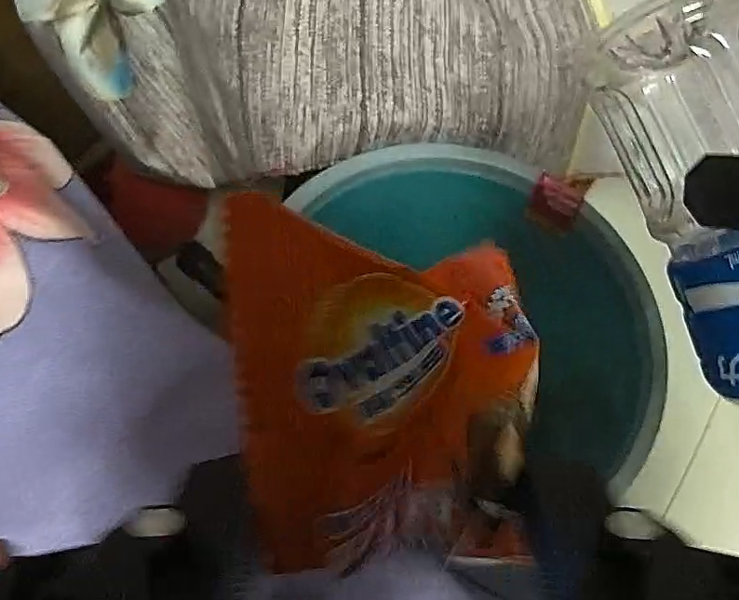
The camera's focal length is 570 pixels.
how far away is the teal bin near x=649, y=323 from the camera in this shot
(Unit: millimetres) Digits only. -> 298
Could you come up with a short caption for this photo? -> Dropping a wrapper in the bin
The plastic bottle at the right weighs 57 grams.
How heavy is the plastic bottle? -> The plastic bottle weighs 57 grams.
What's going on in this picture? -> A gripper holds a crumpled packet over a round open container, with patterned fabric and a clear plastic bottle nearby.
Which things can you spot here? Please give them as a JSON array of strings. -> ["orange Ovaltine packet", "round teal container", "clear plastic bottle with blue label", "grey streaked fabric", "lavender floral fabric", "small red wrapper piece", "black gripper jaws"]
